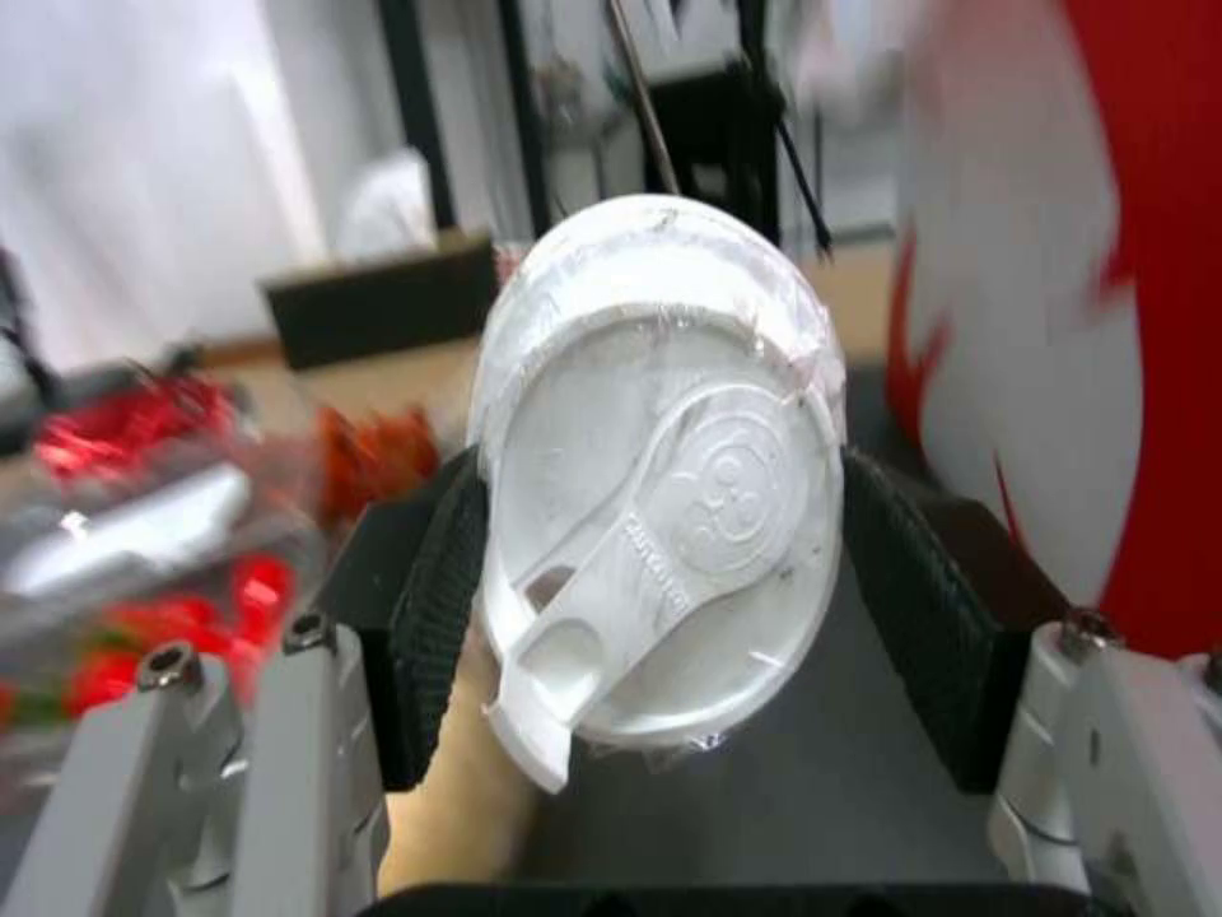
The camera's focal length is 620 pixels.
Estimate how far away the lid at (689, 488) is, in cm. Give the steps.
True span ≈ 6.7 cm
Edges: (487, 500), (842, 480)
Span in the image = √((842 − 487)² + (500 − 480)²) = 356 px
Distance from the camera = focal length × true span / span in the image = 620 × 6.7 / 356 = 11.7 cm
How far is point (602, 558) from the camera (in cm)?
11.8
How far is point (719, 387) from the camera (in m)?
0.11
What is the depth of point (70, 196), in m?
0.61
